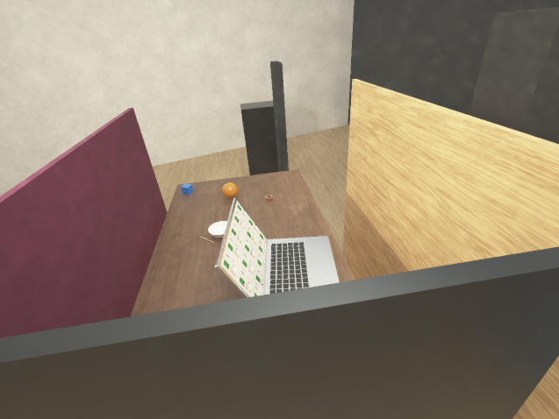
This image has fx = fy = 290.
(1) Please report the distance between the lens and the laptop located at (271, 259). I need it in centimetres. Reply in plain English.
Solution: The laptop located at (271, 259) sits about 93.0 cm away.
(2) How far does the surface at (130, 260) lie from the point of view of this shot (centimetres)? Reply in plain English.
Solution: I'd estimate 105.5 cm.
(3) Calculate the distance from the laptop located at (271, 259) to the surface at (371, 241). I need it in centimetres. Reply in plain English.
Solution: It comes to 67.6 cm.
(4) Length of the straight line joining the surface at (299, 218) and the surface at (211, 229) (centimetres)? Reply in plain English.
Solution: ~34.5 cm
